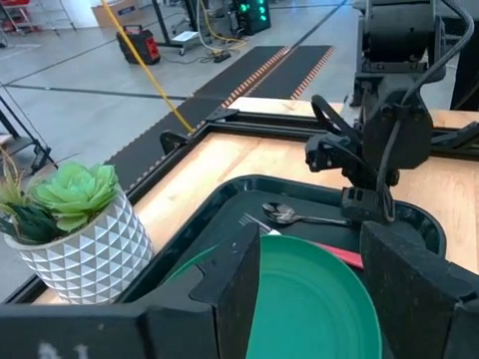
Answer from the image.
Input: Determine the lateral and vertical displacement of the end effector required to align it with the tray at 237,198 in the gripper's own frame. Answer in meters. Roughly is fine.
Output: left: 0.09, down: 0.16
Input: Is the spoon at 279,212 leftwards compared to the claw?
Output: yes
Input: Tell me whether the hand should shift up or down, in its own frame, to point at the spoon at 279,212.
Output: down
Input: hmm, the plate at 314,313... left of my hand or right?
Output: right
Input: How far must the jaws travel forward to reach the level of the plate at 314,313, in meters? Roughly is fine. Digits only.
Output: 0.20
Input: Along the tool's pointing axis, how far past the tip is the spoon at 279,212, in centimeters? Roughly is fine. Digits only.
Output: 36
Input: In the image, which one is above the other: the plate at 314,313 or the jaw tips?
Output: the jaw tips
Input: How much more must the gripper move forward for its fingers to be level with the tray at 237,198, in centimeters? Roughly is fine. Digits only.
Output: 41
